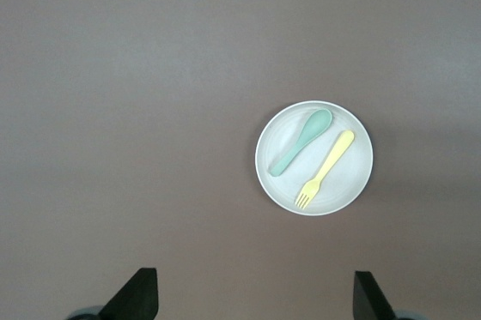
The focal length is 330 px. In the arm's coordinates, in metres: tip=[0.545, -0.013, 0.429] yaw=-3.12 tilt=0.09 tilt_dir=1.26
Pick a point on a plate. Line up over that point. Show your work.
Plate: pixel (352, 181)
Where the gripper would land: (278, 157)
Offset right in the image ≈ 0.129 m
Offset up in the image ≈ -0.046 m
Image right, in the arm's axes = (cos(yaw), sin(yaw)) = (cos(-3.12), sin(-3.12)) = (-1.000, -0.022)
Image up, in the arm's axes = (-sin(yaw), cos(yaw)) = (0.022, -1.000)
Move = offset right × image right + offset up × image up = 0.129 × (-1.000, -0.022) + (-0.046) × (0.022, -1.000) = (-0.130, 0.043) m
Goal = tip + move = (0.545, -0.013) + (-0.130, 0.043) = (0.415, 0.030) m
Length of the move = √((-0.130)² + 0.043²) = 0.137 m
Already lined up (within 0.02 m)? 0.137 ≥ 0.02, so no
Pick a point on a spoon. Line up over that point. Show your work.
Spoon: pixel (299, 142)
Where the gripper would land: (278, 157)
Offset right in the image ≈ 0.036 m
Offset up in the image ≈ 0.025 m
Image right, in the arm's axes = (cos(yaw), sin(yaw)) = (cos(-3.12), sin(-3.12)) = (-1.000, -0.022)
Image up, in the arm's axes = (-sin(yaw), cos(yaw)) = (0.022, -1.000)
Move = offset right × image right + offset up × image up = 0.036 × (-1.000, -0.022) + 0.025 × (0.022, -1.000) = (-0.035, -0.026) m
Goal = tip + move = (0.545, -0.013) + (-0.035, -0.026) = (0.510, -0.039) m
Length of the move = √((-0.035)² + (-0.026)²) = 0.044 m
Already lined up (within 0.02 m)? 0.044 ≥ 0.02, so no
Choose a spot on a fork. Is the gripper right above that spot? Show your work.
Fork: pixel (324, 169)
Where the gripper would land: (278, 157)
Offset right in the image ≈ 0.080 m
Offset up in the image ≈ -0.023 m
Image right, in the arm's axes = (cos(yaw), sin(yaw)) = (cos(-3.12), sin(-3.12)) = (-1.000, -0.022)
Image up, in the arm's axes = (-sin(yaw), cos(yaw)) = (0.022, -1.000)
Move = offset right × image right + offset up × image up = 0.080 × (-1.000, -0.022) + (-0.023) × (0.022, -1.000) = (-0.081, 0.021) m
Goal = tip + move = (0.545, -0.013) + (-0.081, 0.021) = (0.464, 0.008) m
Length of the move = √((-0.081)² + 0.021²) = 0.084 m
Lined up (within 0.02 m)? 0.084 ≥ 0.02, so no
